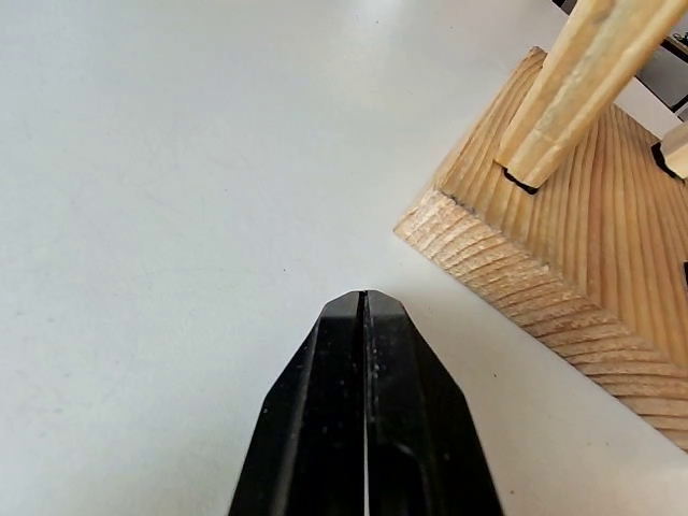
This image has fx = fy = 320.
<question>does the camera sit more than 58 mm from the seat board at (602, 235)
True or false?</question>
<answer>True</answer>
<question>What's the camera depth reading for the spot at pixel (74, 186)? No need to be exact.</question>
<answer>101 mm</answer>
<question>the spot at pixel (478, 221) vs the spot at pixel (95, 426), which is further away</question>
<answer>The spot at pixel (478, 221)</answer>
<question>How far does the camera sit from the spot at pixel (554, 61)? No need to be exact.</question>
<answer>105 mm</answer>
